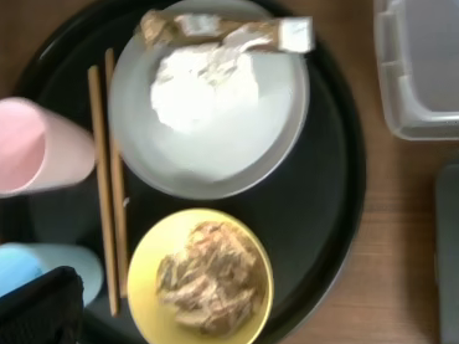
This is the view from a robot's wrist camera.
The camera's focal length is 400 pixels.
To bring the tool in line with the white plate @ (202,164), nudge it left.
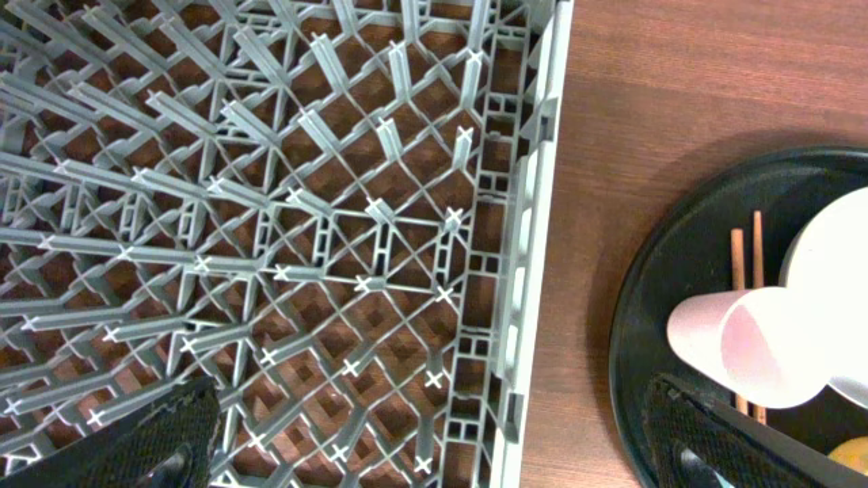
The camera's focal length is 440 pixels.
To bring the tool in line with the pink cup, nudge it right.
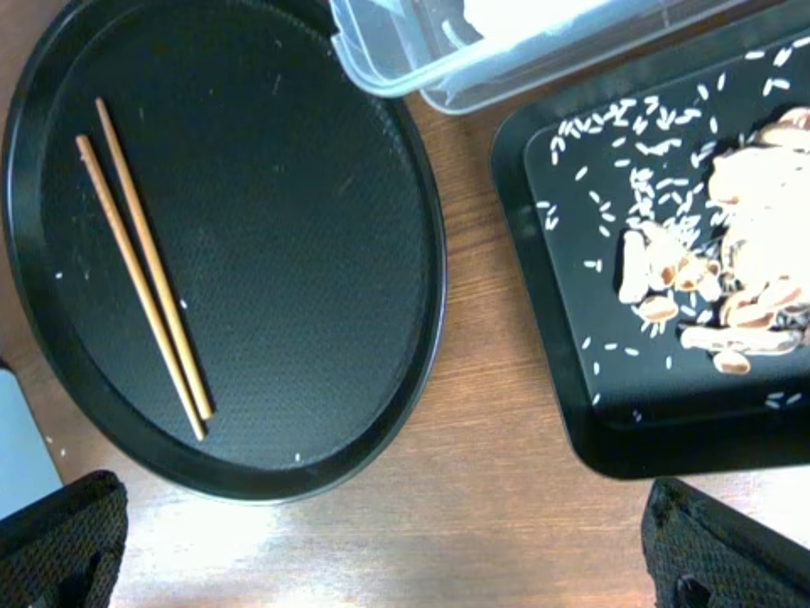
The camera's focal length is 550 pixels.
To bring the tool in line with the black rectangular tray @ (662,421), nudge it right.
